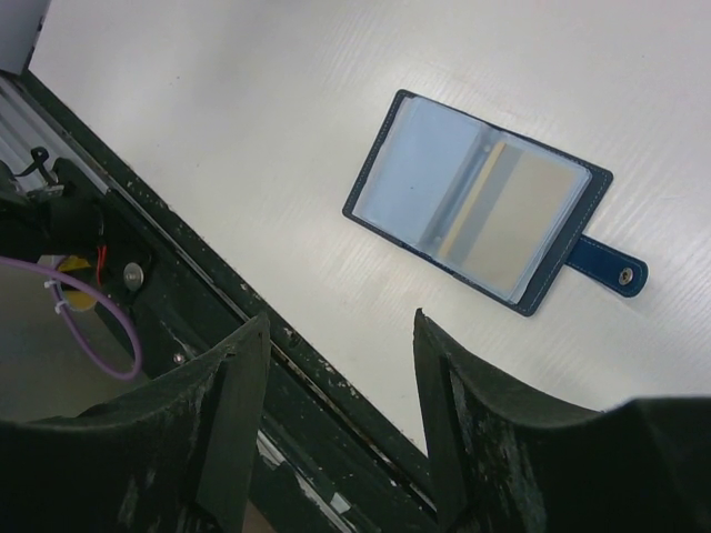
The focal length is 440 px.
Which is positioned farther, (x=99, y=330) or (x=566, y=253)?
(x=99, y=330)

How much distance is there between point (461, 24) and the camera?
302mm

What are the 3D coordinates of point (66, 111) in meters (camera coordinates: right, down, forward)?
(-0.345, -0.185, 0.508)

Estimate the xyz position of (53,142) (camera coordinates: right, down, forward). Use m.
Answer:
(-0.367, -0.152, 0.518)

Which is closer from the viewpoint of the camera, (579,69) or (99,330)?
(579,69)

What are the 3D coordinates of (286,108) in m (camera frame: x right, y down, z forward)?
(-0.062, -0.137, 0.369)

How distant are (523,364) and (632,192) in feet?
0.417

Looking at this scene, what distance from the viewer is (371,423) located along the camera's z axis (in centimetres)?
34.5

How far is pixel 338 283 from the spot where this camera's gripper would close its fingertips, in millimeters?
204

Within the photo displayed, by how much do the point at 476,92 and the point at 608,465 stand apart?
301 millimetres

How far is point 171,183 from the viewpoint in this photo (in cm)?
43.3

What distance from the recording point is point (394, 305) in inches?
13.04

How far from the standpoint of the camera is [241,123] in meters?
0.391

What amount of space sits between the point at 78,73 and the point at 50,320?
0.968 ft

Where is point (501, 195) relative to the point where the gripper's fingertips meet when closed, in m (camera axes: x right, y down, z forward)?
(0.100, -0.068, 0.137)

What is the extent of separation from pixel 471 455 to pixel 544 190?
24.0cm

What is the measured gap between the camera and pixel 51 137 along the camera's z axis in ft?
1.706

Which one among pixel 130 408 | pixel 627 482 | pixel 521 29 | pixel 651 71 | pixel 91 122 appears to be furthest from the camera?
pixel 91 122

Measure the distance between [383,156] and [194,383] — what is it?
10.39 inches

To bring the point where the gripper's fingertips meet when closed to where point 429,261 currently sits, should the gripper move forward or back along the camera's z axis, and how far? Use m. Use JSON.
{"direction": "forward", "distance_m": 0.167}

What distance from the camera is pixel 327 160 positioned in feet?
1.159

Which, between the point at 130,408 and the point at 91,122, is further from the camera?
the point at 91,122

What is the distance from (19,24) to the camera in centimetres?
55.7

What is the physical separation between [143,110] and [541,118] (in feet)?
1.263

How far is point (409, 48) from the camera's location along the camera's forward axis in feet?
1.048

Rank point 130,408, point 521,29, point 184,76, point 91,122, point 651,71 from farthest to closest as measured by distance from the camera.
point 91,122 > point 184,76 > point 521,29 > point 651,71 > point 130,408

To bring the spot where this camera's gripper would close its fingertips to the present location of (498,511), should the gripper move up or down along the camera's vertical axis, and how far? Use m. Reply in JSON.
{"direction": "down", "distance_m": 0.018}
